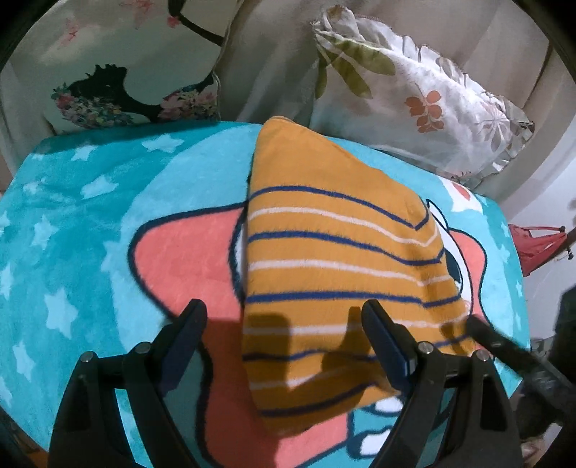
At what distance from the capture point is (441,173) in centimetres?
36.2

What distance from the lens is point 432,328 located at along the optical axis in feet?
0.522

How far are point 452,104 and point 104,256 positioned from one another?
19.70 inches

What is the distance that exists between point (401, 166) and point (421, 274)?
23.8 cm

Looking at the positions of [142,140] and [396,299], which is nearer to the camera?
[396,299]

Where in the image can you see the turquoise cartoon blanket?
(72,223)

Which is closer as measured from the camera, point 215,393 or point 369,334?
point 369,334

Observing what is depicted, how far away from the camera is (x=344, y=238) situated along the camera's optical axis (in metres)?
0.162

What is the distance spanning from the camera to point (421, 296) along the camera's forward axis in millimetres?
172

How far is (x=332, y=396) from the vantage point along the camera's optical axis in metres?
0.123

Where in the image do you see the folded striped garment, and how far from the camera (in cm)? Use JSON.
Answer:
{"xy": [335, 274], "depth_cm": 14.7}

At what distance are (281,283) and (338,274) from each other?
39mm

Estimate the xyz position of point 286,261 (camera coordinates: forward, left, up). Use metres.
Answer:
(0.147, -0.001, -0.013)

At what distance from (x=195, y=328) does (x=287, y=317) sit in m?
0.060

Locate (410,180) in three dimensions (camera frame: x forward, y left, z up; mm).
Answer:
(329, -215, 105)

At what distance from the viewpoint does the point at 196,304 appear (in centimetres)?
10.2

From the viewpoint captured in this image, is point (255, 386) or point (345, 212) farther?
point (345, 212)

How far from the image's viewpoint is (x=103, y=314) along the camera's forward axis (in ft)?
0.484

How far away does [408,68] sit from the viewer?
0.192 meters
